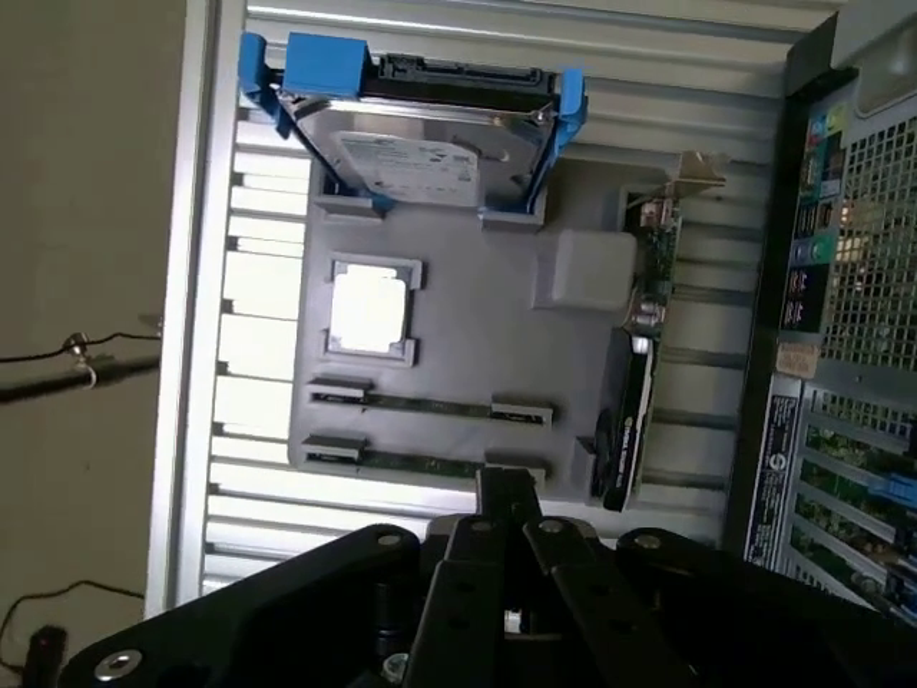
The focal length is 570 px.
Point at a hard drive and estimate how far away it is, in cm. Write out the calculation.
Position in the image: (399, 128)
Edges: (263, 109), (560, 150)
Apparent size = √((560 − 263)² + (150 − 109)²) = 300 px
True size ≈ 11.3 cm
Depth = focal length × true size ÷ apparent size = 570 × 11.3 ÷ 300 = 21.5 cm
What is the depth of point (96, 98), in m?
1.183
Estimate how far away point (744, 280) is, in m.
0.348
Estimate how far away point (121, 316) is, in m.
1.202
